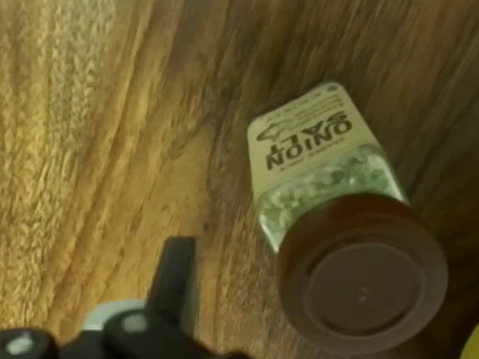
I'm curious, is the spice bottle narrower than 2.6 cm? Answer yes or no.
no
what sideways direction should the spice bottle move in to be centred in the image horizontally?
left
